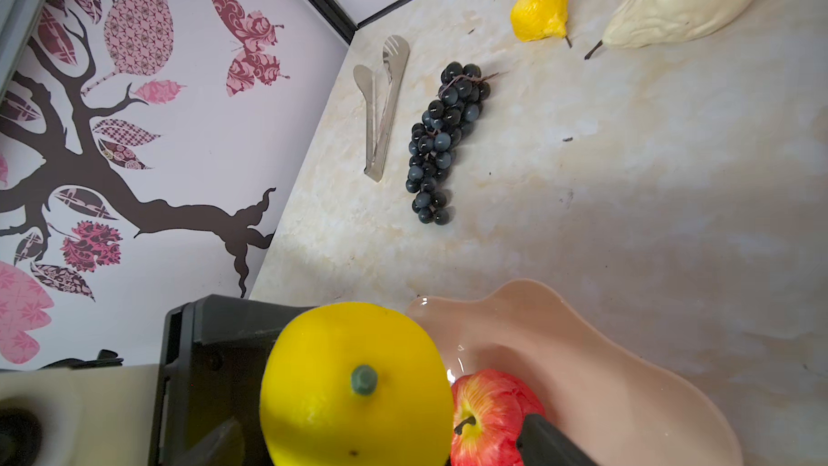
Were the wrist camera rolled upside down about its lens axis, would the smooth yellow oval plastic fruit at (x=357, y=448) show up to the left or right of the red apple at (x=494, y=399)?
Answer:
Right.
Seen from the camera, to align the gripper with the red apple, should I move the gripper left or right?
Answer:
Right.
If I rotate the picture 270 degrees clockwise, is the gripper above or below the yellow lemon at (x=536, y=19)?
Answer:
Below.
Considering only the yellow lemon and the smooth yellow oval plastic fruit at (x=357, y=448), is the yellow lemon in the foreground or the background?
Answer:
The background.
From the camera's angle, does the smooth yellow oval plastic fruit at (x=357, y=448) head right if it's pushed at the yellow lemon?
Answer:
Yes.
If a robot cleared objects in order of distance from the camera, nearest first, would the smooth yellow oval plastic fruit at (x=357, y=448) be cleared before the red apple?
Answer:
Yes.
